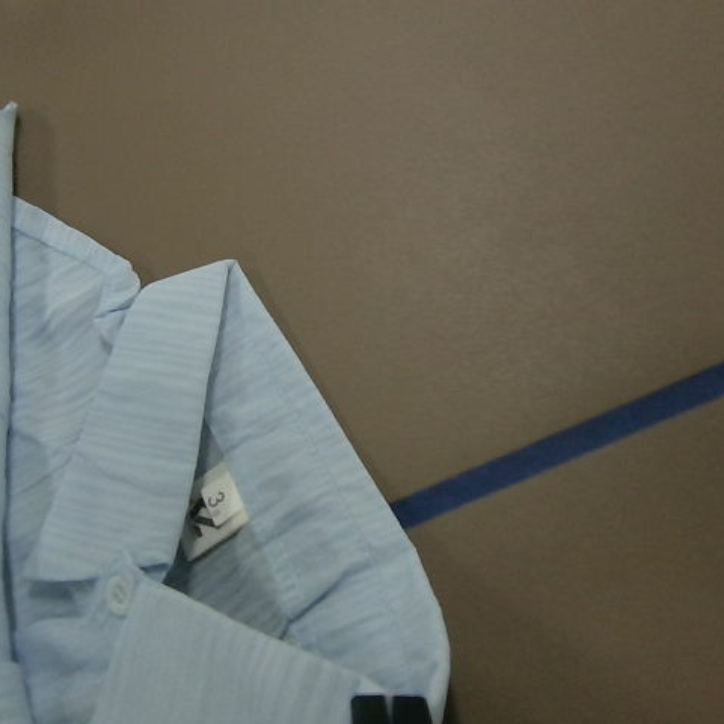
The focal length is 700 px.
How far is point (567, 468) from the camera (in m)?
0.21
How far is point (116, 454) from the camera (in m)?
0.24
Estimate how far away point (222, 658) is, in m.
0.18
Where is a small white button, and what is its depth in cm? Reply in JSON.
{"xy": [118, 589], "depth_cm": 21.6}
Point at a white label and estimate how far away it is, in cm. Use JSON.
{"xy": [217, 513], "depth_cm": 23.2}
